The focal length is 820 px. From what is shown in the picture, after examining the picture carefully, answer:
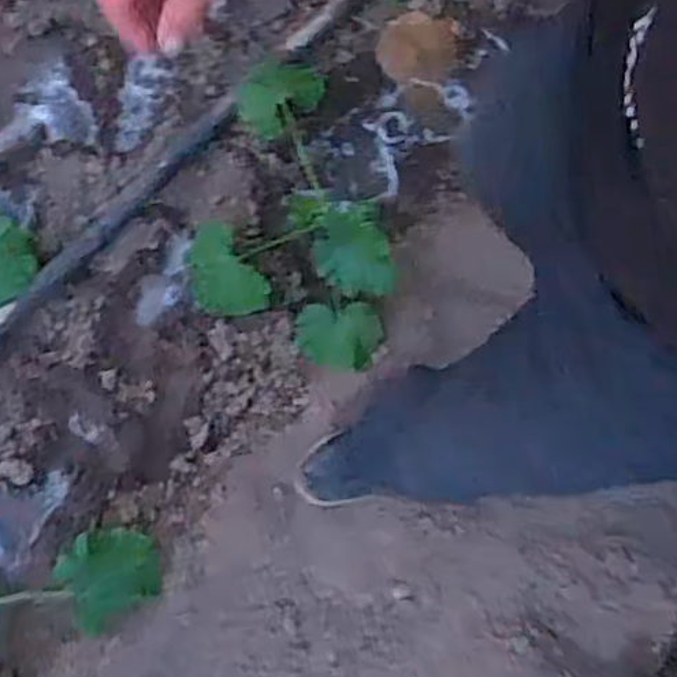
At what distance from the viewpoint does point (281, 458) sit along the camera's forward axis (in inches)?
50.80

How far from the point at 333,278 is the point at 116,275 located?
0.36m

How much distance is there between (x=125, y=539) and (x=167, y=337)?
0.31 meters

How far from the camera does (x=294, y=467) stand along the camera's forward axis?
4.203ft

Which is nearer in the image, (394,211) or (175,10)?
(175,10)

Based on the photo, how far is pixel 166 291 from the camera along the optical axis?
132.9 cm

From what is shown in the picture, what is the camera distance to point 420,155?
55.12 inches

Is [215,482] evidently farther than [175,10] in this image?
Yes

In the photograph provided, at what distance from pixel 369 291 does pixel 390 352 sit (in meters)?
0.12

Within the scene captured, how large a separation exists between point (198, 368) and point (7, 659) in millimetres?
495

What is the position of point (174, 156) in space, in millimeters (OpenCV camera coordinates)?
(-276, -306, 1324)

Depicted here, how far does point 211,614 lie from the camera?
4.125ft

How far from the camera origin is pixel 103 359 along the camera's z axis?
4.340 feet

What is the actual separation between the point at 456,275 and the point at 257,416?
389 millimetres

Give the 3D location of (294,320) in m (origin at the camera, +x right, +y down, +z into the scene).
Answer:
(-0.073, -0.033, 1.324)

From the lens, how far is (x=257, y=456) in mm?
1300

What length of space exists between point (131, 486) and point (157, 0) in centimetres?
95.6

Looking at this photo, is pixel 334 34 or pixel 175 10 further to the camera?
pixel 334 34

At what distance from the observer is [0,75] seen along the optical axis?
4.352 ft

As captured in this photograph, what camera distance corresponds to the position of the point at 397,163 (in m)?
1.39

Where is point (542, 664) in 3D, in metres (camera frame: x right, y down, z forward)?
(0.291, 0.462, 1.277)
